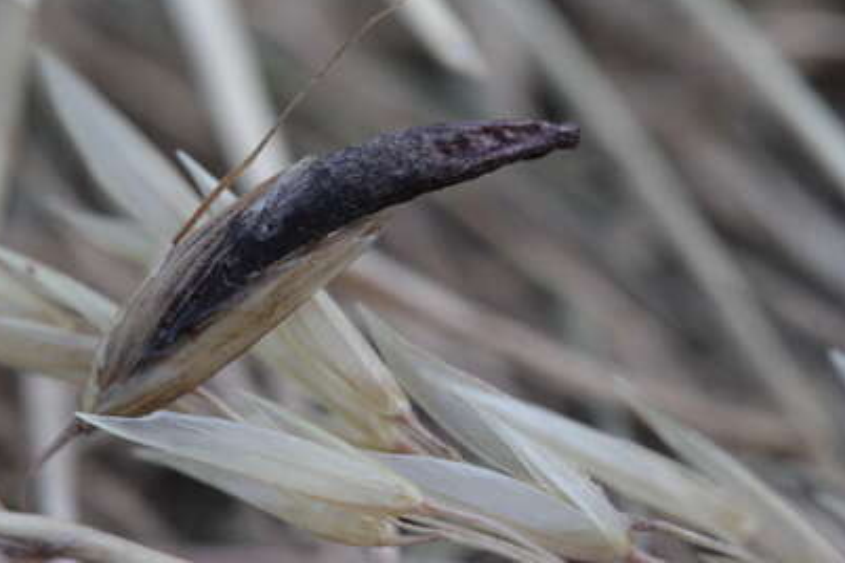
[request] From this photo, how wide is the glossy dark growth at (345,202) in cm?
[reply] 0.2 centimeters
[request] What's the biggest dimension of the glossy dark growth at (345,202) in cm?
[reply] 1.3 centimeters
